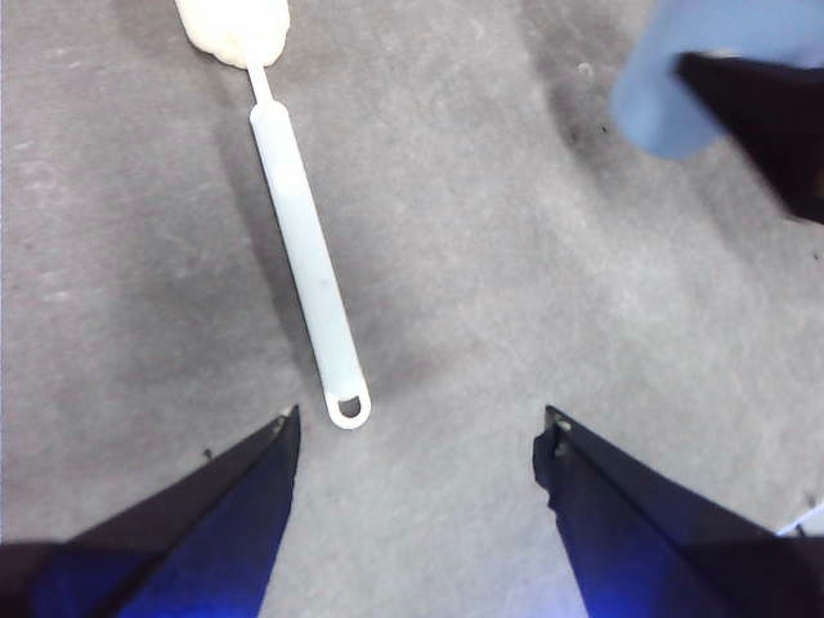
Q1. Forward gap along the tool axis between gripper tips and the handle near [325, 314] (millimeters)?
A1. Approx. 137 mm.

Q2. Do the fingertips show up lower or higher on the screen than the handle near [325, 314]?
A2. In the image, the fingertips appear lower than the handle near [325, 314].

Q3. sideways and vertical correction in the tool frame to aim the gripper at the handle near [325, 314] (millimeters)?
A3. Move 45 mm to the left and 25 mm down.

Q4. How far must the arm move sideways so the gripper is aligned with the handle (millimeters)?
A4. About 45 mm to the left.

